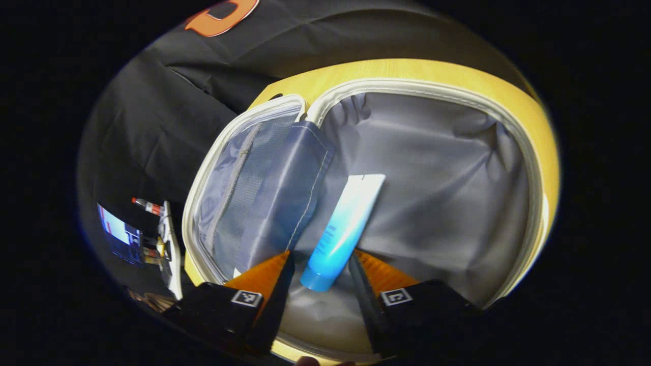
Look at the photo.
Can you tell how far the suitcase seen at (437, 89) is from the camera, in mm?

102 mm.

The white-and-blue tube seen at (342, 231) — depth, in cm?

12.6 cm.

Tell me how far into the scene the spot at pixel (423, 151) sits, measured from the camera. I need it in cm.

14.8 cm.

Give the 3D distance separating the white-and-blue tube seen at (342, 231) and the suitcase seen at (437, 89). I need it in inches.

7.1 in.

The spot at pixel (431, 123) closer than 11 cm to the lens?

No.

